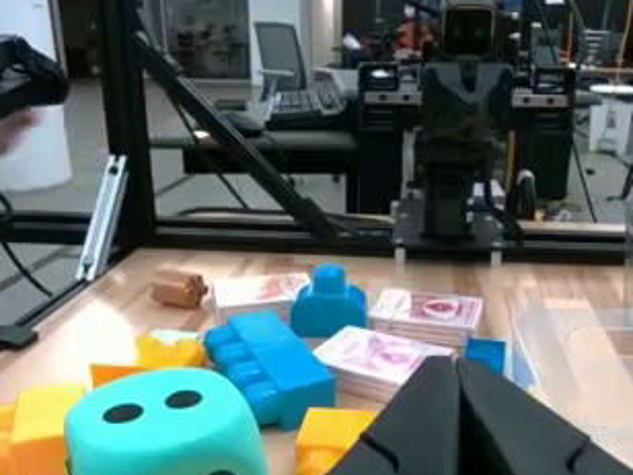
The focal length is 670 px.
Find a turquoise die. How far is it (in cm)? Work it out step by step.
Location: (167, 451)
Edges: (68, 443), (262, 443)
Size in the image = 262 - 68 = 194 px
True size ≈ 8.2 cm
Depth = focal length * true size / size in the image = 670 * 8.2 / 194 = 28.3 cm
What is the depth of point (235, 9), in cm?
486.1
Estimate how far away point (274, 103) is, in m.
1.32
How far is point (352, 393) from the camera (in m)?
0.48
